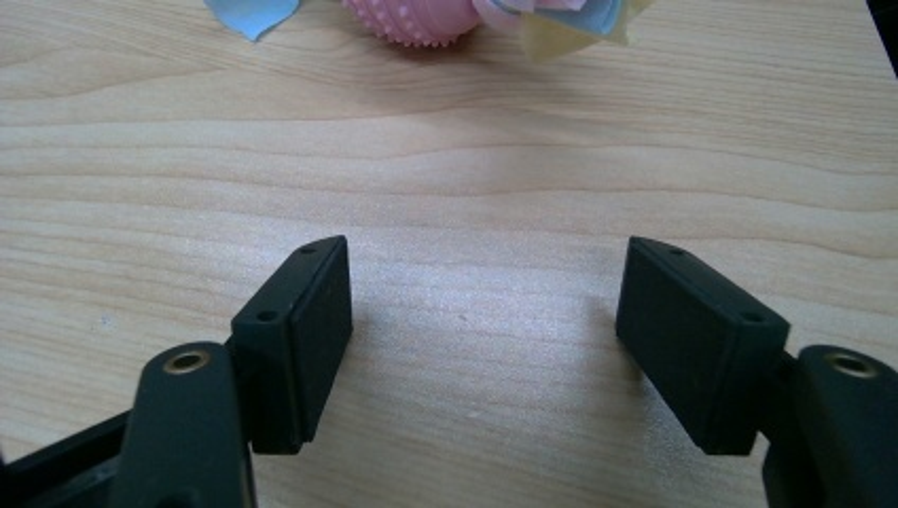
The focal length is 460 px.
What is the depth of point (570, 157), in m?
0.13
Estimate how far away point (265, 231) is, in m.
0.12
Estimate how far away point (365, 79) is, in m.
0.15
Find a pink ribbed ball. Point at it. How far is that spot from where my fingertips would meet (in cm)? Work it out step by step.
Where the fingertips would meet: at (484, 280), depth: about 11.2 cm
Pink ribbed ball: at (414, 22), depth: about 13.1 cm
Forward = object depth - fingertip depth = 13.1 - 11.2 = 1.9 cm
Right of the fingertips: about -1.9 cm
Down from the fingertips: about -7.3 cm
Total distance = sqrt(forward^2 + right^2 + down^2) = sqrt(1.9^2 + (-1.9)^2 + (-7.3)^2) = 7.8 cm
